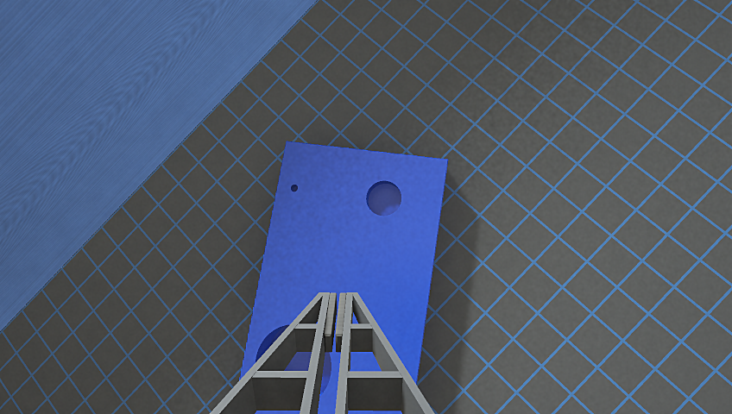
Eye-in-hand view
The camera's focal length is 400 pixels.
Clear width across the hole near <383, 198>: 2.1 centimeters
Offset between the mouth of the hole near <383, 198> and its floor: 0.8 centimeters
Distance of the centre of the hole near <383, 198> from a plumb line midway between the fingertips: 5.2 centimeters
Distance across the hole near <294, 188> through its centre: 0.5 centimeters
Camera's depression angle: 77°
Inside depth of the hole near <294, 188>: 0.5 centimeters
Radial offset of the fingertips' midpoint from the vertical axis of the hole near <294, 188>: 7.8 centimeters
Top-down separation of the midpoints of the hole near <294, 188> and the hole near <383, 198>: 5.6 centimeters
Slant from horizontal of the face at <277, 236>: 0°
